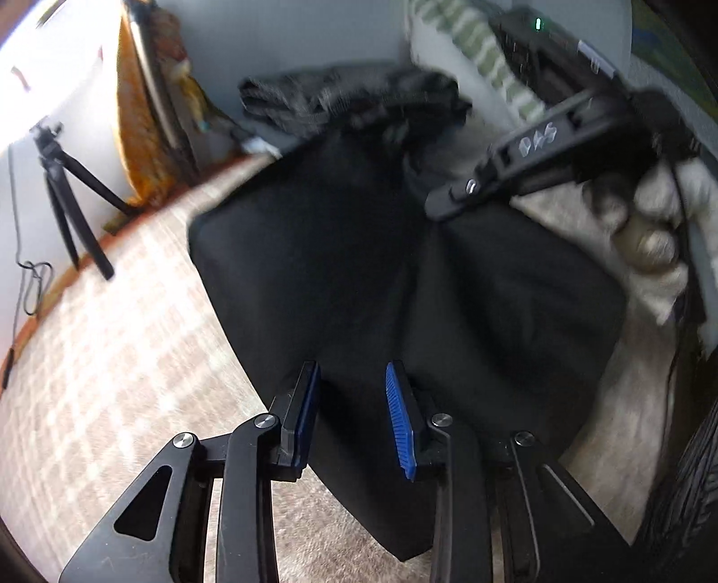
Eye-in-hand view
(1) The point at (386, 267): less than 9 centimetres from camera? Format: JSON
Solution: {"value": false}
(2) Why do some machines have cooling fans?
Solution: Fans move heat away from parts that could be damaged by getting too hot.
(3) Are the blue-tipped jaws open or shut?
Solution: The blue-tipped jaws are open, with a gap between them.
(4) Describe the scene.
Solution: A piece of black fabric is spread over a pale checked surface, with a dark bundle of cloth behind it. Two grippers are in view, one at the bottom edge and another reaching in from the right beside a pale glove. A small black tripod stands in the background at the left.
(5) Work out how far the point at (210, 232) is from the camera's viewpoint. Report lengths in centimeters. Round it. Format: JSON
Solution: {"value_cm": 19}
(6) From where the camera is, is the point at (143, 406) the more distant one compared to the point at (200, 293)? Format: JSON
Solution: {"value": false}
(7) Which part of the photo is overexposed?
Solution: The upper left corner is washed out by bright light.
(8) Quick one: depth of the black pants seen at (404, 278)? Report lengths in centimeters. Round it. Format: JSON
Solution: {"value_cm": 17}
